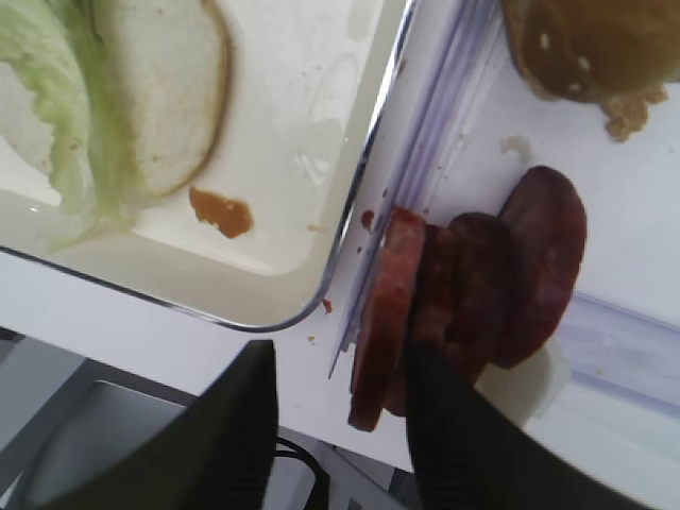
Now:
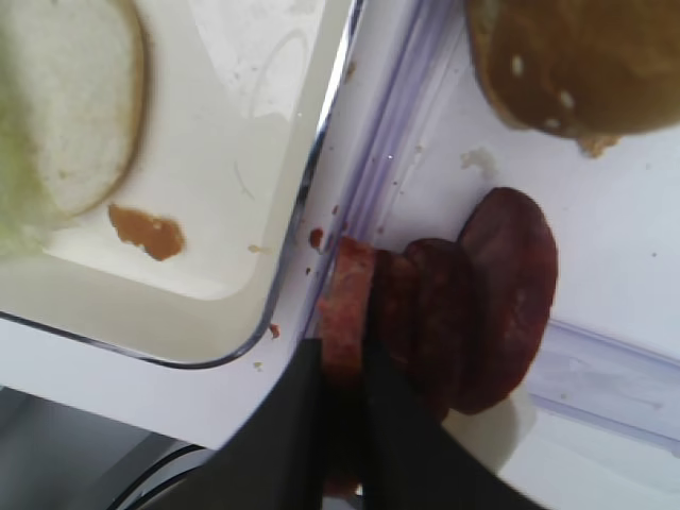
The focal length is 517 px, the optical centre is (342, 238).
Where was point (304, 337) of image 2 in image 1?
[354, 311]
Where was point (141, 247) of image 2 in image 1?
[215, 225]
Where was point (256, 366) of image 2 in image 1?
[310, 339]
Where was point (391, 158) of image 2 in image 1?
[436, 145]
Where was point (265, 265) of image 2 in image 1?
[321, 243]
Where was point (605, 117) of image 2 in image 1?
[615, 76]
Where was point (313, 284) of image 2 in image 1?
[364, 262]
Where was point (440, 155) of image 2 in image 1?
[480, 142]
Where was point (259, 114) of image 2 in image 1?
[321, 107]
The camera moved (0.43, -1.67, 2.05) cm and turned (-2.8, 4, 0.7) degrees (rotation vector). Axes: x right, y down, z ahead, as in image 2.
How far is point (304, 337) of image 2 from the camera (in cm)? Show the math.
Same point in image 1: (354, 311)
Lens distortion: small
Without the rotation = (354, 311) rotated by (2.8, -4, -0.7) degrees = (319, 285)
Parallax in y = 285 − 337 = -52 px
Pixels from centre = 285 − 238 = 47 px
Depth = (focal length × move down − pixels from centre × move ahead) / parallax = (517 × (-1.67) − 47 × 2.05) / (-52) = (-863.39 − 96.35) / (-52) = -959.74 / (-52) = 18.5 cm
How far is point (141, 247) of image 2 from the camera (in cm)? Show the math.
Same point in image 1: (215, 225)
Lens distortion: small
Without the rotation = (215, 225) rotated by (2.8, -4, -0.7) degrees = (175, 201)
Parallax in y = 201 − 247 = -46 px
Pixels from centre = 201 − 238 = -37 px
Depth = (focal length × move down − pixels from centre × move ahead) / parallax = (517 × (-1.67) − (-37) × 2.05) / (-46) = (-863.39 − (-75.85)) / (-46) = -787.54 / (-46) = 17.1 cm
